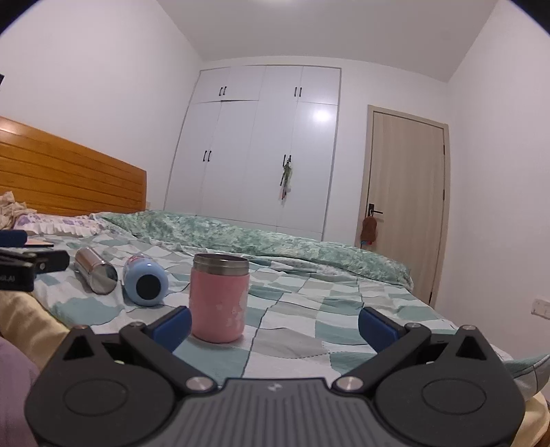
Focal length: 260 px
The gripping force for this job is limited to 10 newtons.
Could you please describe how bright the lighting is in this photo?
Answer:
Bright and fairly even
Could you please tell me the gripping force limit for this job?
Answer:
The gripping force limit is 10 newtons.
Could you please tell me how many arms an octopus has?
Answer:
An octopus has eight arms.
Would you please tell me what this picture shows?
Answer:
A black gripper with blue pads reaches over a bed with a patterned cover, where a pink tumbler stands near two others lying down, with white cupboards and a door behind.
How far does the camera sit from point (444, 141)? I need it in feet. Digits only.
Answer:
6.8
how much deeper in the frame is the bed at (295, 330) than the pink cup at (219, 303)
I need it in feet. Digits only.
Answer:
0.3
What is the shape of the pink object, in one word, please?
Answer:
Cylindrical
